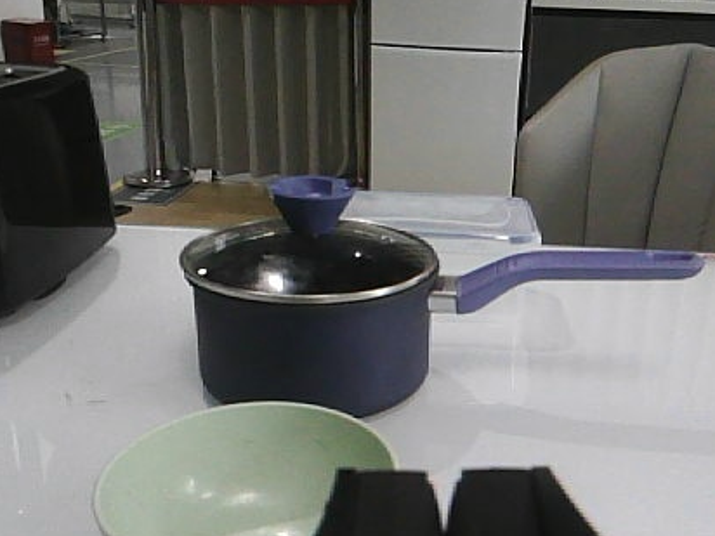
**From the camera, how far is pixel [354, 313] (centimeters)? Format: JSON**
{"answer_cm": 53.1}

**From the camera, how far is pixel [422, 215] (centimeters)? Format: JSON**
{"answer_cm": 75.7}

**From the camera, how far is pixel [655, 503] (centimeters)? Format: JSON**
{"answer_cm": 47.5}

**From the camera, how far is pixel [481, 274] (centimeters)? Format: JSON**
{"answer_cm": 59.5}

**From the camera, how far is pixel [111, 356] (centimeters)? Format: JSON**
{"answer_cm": 65.9}

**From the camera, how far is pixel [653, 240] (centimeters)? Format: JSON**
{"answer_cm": 161.5}

